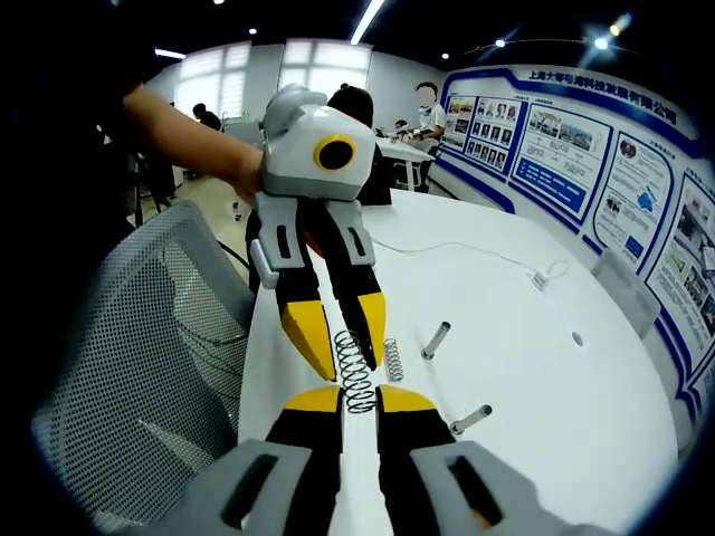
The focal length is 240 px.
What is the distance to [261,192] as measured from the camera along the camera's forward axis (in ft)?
0.492

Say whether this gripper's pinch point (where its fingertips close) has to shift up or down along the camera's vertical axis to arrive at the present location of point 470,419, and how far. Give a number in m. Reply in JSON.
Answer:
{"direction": "down", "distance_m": 0.073}

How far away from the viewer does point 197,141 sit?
0.177 metres

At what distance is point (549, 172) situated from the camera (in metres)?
1.687

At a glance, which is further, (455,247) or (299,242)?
(455,247)

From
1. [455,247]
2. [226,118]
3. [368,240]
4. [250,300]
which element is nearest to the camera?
[368,240]

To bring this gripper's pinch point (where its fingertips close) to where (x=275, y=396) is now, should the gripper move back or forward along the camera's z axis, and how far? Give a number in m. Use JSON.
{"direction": "forward", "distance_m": 0.078}

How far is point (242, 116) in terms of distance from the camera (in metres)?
3.267

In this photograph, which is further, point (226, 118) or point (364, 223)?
point (226, 118)

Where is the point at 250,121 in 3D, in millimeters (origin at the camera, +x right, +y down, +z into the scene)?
(-2086, -2939, 3369)

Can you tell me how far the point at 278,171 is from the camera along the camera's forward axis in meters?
0.134

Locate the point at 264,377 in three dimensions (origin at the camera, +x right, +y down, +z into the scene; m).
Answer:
(-0.102, 0.106, 0.216)

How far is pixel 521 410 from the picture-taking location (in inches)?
8.45

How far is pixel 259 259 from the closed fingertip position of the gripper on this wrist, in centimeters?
10.0

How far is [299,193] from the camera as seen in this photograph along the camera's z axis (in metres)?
0.158

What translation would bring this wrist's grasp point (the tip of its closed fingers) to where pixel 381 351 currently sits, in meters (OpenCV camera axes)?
(0.008, -0.018, 0.010)

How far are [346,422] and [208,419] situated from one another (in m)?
0.161

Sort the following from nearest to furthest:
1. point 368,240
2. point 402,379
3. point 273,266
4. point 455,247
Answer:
point 273,266, point 368,240, point 402,379, point 455,247

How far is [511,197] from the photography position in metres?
2.341

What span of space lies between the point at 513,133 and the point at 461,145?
3.947 feet

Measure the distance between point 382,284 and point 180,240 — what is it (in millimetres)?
291

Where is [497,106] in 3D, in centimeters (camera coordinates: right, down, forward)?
(184.8, -231.6, 216.9)

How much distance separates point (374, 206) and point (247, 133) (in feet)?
6.848

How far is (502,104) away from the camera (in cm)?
207.8

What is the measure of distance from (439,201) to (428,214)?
0.184 metres

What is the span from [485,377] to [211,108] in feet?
17.360

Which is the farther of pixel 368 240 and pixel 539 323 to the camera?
pixel 539 323
